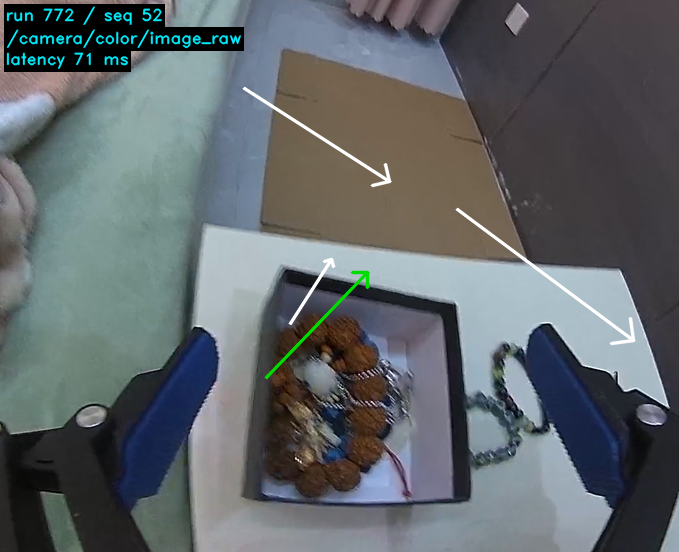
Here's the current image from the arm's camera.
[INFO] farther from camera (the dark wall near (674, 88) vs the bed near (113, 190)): The dark wall.
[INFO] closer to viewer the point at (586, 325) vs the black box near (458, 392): The black box near (458, 392).
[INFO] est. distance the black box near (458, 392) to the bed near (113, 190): 27 centimetres.
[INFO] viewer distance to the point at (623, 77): 73 centimetres.
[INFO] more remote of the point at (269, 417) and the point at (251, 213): The point at (251, 213).
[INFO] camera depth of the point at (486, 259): 101 centimetres.
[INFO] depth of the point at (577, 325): 35 centimetres.
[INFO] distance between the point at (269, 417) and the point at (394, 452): 8 centimetres.
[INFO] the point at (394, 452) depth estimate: 24 centimetres.
